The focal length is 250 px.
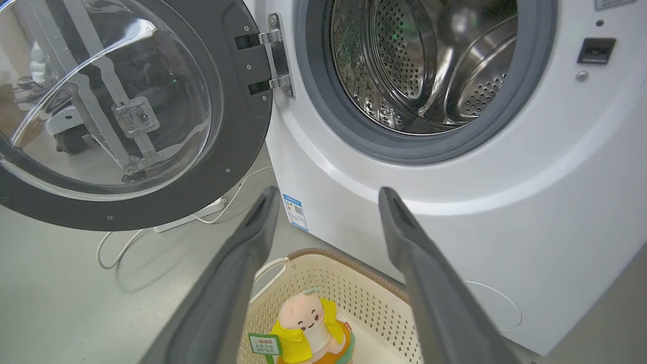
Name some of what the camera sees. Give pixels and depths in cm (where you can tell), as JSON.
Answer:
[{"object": "white boxy washing machine", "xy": [506, 202], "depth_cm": 30.3}, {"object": "big round black glass-bowl door", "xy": [243, 126]}]

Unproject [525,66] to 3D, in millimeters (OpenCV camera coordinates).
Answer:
(202, -112, 238)

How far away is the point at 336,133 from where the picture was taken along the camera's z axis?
0.457 m

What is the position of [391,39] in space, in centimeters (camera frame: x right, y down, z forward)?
(17.9, -35.9, 62.5)

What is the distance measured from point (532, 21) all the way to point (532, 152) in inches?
5.26

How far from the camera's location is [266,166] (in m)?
1.127

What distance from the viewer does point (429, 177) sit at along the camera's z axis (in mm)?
373

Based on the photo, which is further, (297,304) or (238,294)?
(297,304)

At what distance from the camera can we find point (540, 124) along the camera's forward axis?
0.254 metres

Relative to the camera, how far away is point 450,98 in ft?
2.123

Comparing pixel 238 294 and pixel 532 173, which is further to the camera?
pixel 532 173

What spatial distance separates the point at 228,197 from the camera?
967mm

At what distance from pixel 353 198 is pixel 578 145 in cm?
32.2

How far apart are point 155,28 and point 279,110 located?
24.6 centimetres

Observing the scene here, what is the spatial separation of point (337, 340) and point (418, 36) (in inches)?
27.12

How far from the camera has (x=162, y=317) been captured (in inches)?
22.81

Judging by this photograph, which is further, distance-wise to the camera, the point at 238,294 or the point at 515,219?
the point at 515,219

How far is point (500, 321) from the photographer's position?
40.5cm
